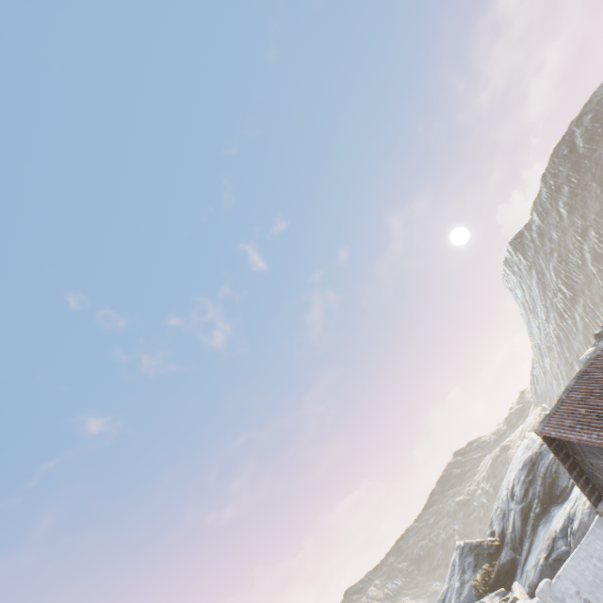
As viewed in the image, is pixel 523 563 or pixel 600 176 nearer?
pixel 523 563

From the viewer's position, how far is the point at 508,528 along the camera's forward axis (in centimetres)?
2548

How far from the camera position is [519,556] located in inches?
906

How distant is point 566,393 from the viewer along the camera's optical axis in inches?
527

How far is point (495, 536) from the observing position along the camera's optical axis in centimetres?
2855

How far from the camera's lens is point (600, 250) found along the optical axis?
75.8 meters

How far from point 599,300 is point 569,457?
90.5 metres

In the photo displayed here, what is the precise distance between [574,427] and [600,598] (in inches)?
256

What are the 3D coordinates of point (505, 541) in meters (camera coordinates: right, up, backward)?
(17.34, -20.38, -25.62)

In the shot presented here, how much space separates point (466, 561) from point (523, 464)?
927cm

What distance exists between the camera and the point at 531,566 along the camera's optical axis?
19906mm

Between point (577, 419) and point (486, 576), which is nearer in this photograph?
point (577, 419)

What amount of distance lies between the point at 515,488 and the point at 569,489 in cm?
552

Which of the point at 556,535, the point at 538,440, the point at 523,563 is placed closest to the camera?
the point at 556,535

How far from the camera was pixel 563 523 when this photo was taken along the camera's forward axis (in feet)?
61.9

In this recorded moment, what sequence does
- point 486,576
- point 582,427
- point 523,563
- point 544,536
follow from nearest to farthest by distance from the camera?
point 582,427 < point 544,536 < point 523,563 < point 486,576

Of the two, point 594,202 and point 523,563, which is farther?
point 594,202

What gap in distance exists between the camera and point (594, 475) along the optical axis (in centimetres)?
1241

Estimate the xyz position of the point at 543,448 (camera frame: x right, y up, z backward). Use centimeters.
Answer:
(2085, -1264, -2602)

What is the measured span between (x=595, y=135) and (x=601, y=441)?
10605 centimetres

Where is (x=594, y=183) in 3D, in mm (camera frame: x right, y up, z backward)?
(76109, 30762, -78438)

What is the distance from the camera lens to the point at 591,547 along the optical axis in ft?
40.5

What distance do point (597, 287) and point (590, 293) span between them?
116 inches
